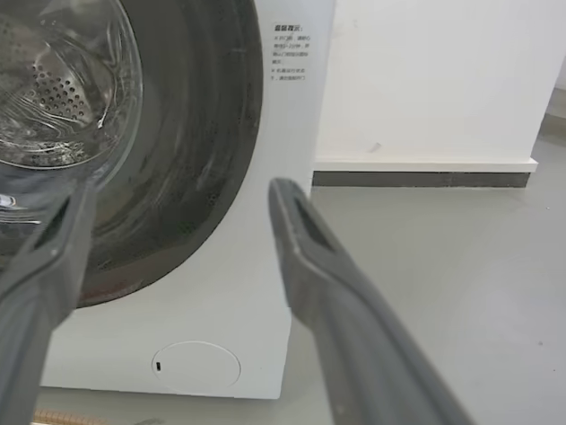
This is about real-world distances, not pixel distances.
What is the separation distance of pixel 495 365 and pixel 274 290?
16.90 inches

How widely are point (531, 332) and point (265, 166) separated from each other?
2.022 ft

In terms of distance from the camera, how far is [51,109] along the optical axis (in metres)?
0.401

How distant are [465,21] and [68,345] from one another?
0.939 metres

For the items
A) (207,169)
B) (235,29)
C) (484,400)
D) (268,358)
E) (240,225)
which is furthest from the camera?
(484,400)

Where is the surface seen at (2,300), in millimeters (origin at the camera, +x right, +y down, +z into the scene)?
(-51, 17, 75)

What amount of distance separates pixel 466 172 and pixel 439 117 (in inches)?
6.61

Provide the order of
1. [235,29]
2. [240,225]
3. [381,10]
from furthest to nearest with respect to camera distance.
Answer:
[381,10] > [240,225] > [235,29]

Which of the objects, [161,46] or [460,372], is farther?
[460,372]

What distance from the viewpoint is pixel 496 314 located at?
85.5 cm

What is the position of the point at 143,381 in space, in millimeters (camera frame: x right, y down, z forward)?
(-188, 228, 599)

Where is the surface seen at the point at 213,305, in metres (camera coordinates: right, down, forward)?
(-0.080, 0.105, 0.520)

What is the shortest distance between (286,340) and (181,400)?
0.201 meters

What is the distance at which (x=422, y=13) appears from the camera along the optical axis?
0.938m

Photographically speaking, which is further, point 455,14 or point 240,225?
point 455,14

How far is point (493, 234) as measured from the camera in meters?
1.043

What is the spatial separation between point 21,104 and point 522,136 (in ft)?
3.562

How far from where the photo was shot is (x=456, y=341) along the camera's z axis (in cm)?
79.5

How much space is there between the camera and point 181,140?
0.356m

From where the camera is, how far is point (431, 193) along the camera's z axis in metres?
1.164

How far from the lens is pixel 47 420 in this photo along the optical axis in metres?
0.433

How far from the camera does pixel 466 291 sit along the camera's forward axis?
892 millimetres

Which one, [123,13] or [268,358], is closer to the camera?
[123,13]
